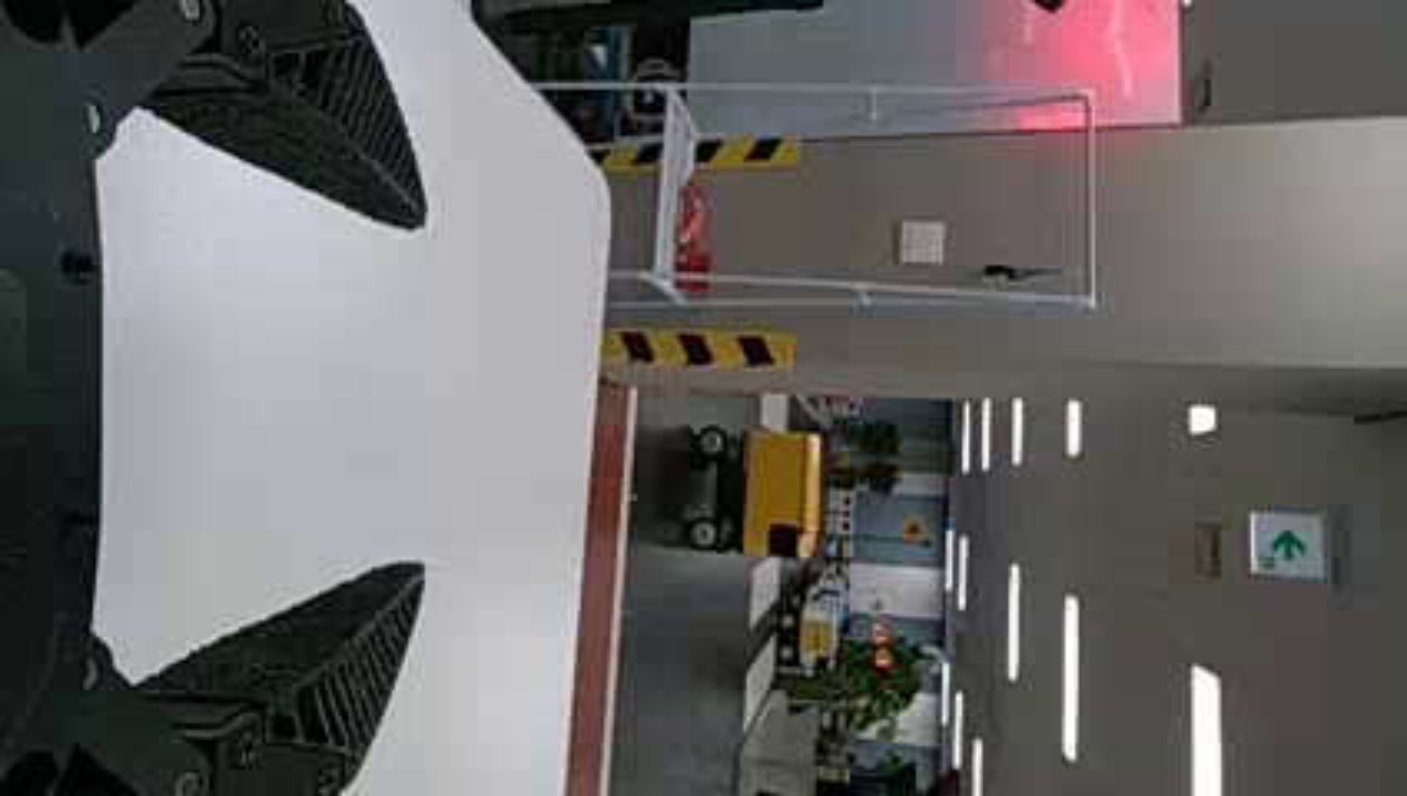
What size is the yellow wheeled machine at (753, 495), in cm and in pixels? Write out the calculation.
Real size ≈ 71.2 cm
Edges: (750, 555), (757, 433)
Apparent size = √((757 − 750)² + (555 − 433)²) = 122 px
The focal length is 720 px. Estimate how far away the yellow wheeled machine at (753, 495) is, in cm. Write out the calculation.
Depth = focal length × real size / apparent size = 720 × 71.2 / 122 = 420.2 cm
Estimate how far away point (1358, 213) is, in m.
1.86
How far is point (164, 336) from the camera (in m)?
0.25
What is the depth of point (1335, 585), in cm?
256.5
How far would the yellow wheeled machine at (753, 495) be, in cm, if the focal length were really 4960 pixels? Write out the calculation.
Depth = focal length × real size / apparent size = 4960 × 71.2 / 122 = 2894.7 cm
